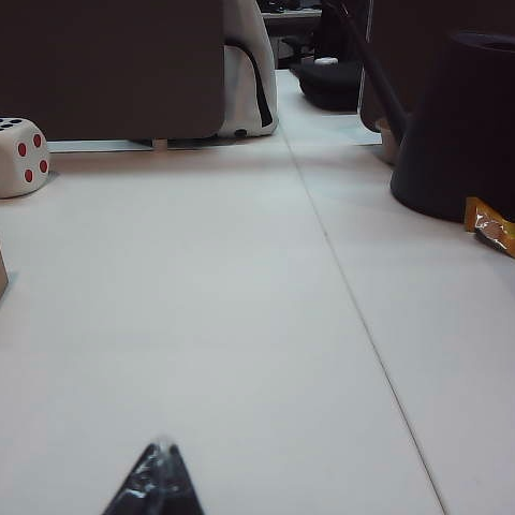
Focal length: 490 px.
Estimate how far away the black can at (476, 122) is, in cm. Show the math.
Actual size ≈ 18.9 cm
Edge pixels: (452, 222), (498, 35)
Apparent size = √((498 − 452)² + (222 − 35)²) = 193 px
Depth = focal length × actual size ÷ apparent size = 490 × 18.9 ÷ 193 = 48.0 cm
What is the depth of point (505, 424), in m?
0.283
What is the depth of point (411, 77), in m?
0.669
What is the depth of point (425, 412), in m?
0.292
